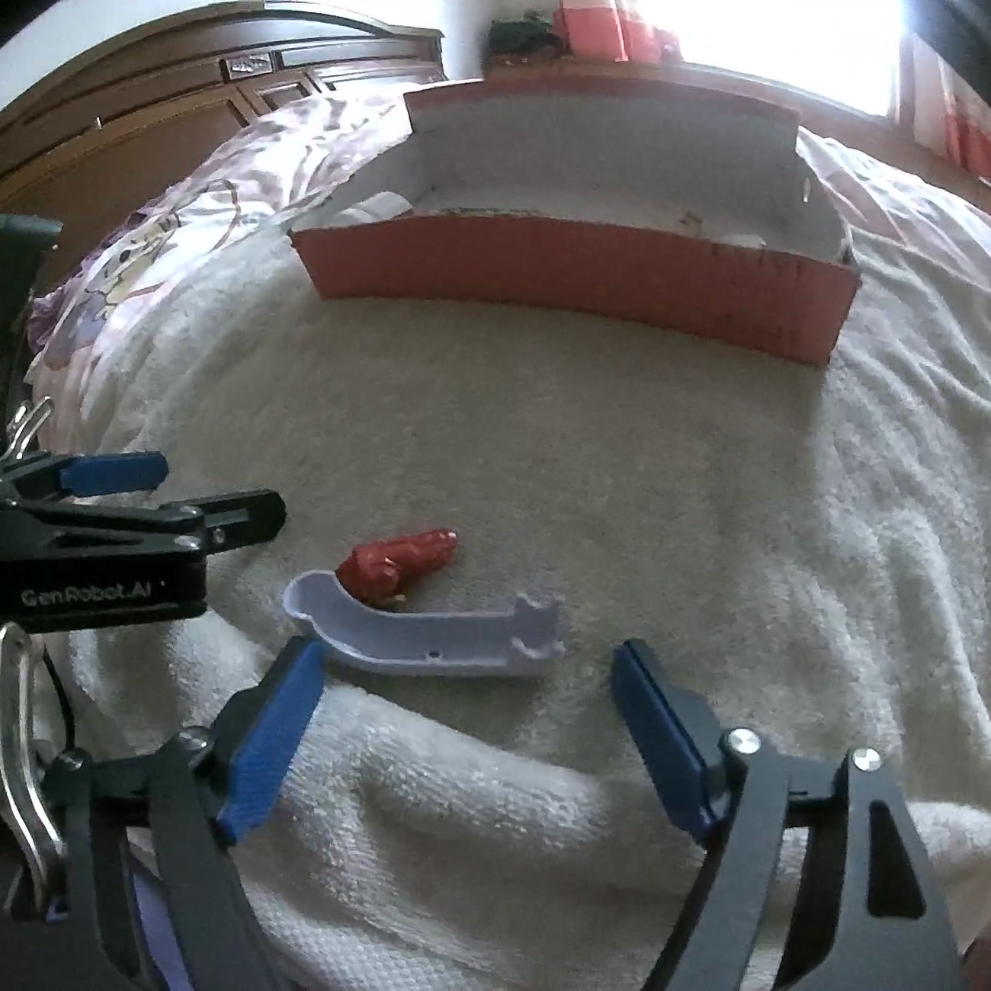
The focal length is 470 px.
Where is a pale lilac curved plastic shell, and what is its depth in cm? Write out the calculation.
Location: (420, 626)
Edges: (287, 614), (566, 648)
Apparent size = sqrt((566 - 287)^2 + (648 - 614)^2) = 281 px
Physical size ≈ 7.6 cm
Distance = focal length * physical size / apparent size = 470 * 7.6 / 281 = 12.7 cm
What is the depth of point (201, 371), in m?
0.229
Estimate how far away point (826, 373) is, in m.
0.151
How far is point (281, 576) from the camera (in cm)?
15.6
